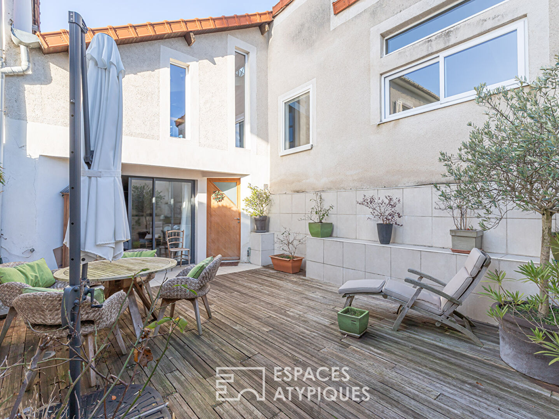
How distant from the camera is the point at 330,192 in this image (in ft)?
19.1

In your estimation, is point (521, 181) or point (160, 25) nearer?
point (521, 181)

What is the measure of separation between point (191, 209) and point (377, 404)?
231 inches

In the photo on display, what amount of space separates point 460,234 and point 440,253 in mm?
351

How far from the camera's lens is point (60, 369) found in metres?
2.59

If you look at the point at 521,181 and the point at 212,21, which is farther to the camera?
the point at 212,21

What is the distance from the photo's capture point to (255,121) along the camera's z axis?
7126mm

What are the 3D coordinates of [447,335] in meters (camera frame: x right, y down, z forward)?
(1.79, 1.34, 3.04)

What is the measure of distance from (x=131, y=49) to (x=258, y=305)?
5078mm

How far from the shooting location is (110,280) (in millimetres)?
3027

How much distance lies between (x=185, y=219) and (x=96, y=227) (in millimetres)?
5058

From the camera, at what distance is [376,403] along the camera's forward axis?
205 cm

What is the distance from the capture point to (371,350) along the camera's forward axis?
9.07 ft

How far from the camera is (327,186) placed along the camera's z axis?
5.91 m

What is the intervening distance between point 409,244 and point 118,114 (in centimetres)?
414

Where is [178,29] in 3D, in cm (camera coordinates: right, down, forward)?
(-192, -346, 577)

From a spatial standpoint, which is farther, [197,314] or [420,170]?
[420,170]

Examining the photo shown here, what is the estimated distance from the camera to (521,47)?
3515 mm

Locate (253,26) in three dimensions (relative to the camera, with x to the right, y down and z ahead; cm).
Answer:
(-61, -443, 720)

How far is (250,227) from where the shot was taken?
725cm

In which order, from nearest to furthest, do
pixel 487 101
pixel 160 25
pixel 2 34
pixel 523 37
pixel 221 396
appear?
pixel 221 396
pixel 487 101
pixel 523 37
pixel 2 34
pixel 160 25

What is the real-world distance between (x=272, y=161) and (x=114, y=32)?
3.87 m

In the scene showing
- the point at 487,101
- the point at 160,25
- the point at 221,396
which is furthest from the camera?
the point at 160,25
